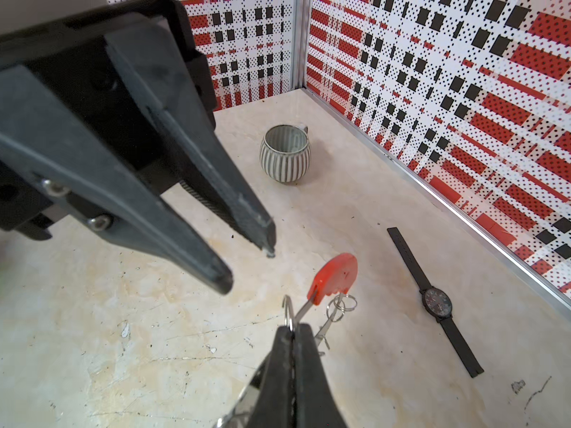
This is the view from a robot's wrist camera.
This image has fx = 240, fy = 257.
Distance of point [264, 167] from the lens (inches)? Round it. 18 inches.
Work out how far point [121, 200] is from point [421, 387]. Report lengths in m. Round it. Straight line: 0.37 meters.
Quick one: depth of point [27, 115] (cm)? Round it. About 7 centimeters from the camera.
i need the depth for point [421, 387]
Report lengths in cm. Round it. The depth is 29 centimeters.
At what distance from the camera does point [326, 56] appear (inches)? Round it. 25 inches or so.
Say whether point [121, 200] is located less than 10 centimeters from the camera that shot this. Yep
